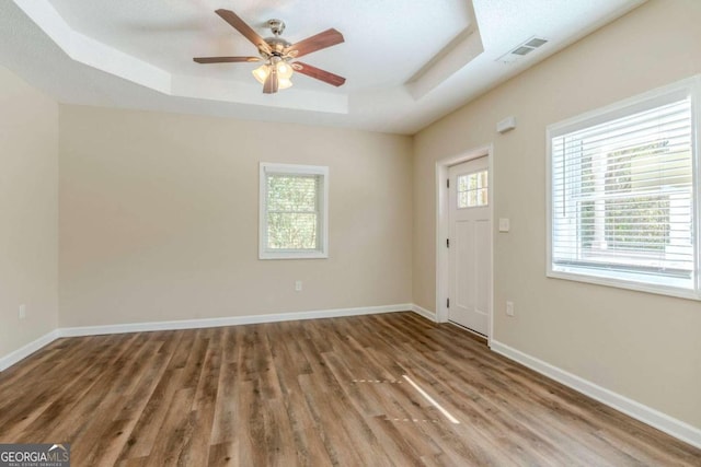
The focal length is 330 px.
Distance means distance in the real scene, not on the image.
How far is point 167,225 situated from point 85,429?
2422mm

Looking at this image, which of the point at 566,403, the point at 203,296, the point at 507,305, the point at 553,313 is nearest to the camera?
the point at 566,403

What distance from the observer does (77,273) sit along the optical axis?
12.0 ft

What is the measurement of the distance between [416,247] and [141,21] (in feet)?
12.9

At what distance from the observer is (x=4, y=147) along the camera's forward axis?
2830 mm

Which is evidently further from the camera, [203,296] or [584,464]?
[203,296]

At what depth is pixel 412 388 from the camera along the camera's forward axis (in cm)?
247

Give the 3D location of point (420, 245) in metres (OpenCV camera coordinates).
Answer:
(1.01, 0.17, 4.75)

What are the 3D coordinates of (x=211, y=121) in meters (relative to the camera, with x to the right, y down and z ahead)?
(-1.72, -1.38, 4.07)

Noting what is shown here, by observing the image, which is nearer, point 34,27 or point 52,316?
point 34,27

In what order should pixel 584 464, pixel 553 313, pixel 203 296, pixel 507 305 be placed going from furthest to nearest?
pixel 203 296 → pixel 507 305 → pixel 553 313 → pixel 584 464

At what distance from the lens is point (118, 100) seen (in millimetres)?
3529

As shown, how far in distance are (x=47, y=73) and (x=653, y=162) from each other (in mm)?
4762

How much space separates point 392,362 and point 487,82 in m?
2.78

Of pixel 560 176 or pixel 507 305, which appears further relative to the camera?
pixel 507 305

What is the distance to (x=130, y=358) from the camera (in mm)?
3053

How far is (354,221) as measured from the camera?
15.3 feet

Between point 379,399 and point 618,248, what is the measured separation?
1.95 meters

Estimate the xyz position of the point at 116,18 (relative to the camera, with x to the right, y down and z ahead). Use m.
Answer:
(-1.78, -1.64, 2.50)

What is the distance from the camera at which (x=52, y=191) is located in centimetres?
350

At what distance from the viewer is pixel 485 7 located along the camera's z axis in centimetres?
212

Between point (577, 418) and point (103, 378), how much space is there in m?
3.46

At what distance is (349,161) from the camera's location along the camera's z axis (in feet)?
15.2
